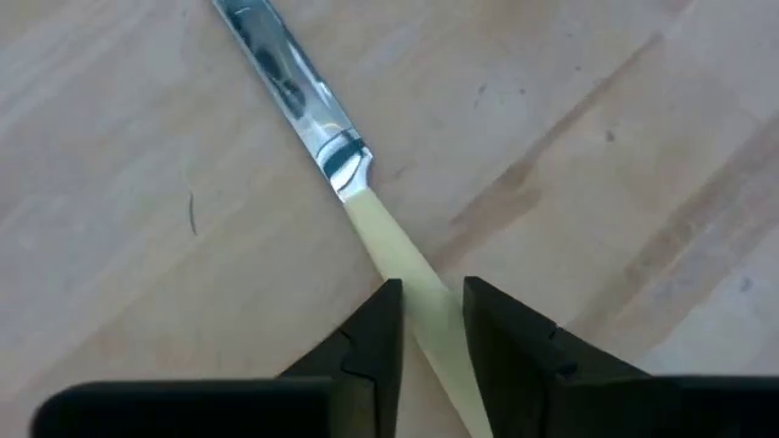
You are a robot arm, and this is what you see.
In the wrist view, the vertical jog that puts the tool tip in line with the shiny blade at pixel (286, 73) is 5.7 centimetres up.
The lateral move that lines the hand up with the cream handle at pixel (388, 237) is 1.1 centimetres left.
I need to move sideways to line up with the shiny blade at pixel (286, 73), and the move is 4.2 centimetres left.
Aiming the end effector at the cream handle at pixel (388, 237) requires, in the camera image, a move up.
